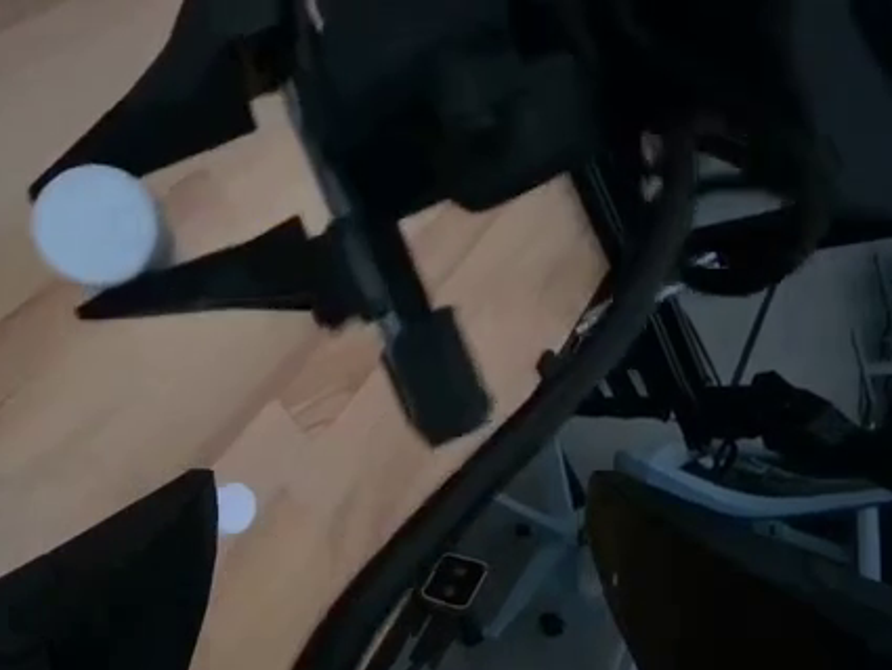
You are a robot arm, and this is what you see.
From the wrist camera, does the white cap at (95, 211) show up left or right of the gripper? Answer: Should be left.
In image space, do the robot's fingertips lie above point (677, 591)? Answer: Yes.
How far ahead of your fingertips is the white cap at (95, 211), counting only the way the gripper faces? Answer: 9.6 cm or so.
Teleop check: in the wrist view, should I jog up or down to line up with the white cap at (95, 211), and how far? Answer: 3.6 cm up.
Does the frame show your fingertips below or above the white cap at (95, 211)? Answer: The fingertips appear below the white cap at (95, 211) in the frame.
